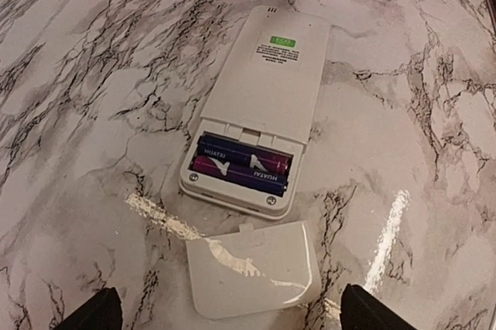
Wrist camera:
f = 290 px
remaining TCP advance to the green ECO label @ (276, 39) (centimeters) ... 11.3
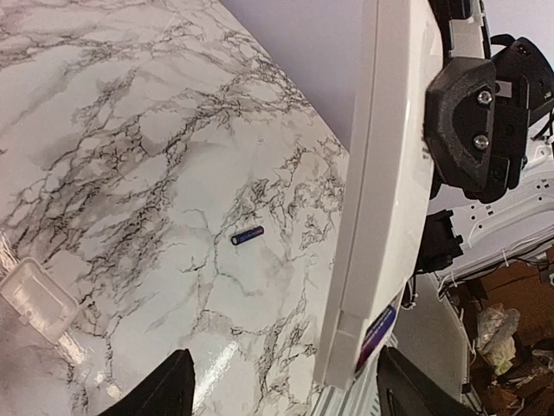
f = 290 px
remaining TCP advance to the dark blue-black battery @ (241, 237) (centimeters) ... 20.1
